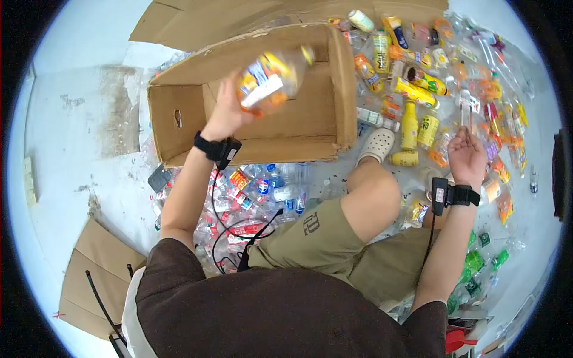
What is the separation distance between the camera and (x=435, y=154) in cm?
47.7

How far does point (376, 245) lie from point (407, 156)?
0.373 metres

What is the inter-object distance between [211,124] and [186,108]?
0.482 meters

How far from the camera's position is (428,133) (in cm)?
50.2

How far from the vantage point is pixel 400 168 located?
2.053 ft

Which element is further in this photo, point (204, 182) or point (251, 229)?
point (251, 229)

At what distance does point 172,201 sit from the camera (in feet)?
0.897

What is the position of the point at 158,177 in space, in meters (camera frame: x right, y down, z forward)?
(-0.791, 0.016, 0.917)

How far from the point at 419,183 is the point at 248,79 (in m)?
0.720

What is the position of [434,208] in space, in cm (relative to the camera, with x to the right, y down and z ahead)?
(27.6, 6.3, 25.7)

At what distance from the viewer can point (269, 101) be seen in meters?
0.336

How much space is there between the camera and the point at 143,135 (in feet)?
3.065

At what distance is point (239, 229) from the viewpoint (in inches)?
35.47

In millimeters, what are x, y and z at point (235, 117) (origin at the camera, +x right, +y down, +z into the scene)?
(-95, -104, 313)

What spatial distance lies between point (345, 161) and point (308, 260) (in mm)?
513

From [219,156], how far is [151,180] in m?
0.911

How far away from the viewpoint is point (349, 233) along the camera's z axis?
318mm

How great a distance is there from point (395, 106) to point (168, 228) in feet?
2.495

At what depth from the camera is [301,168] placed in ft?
2.647
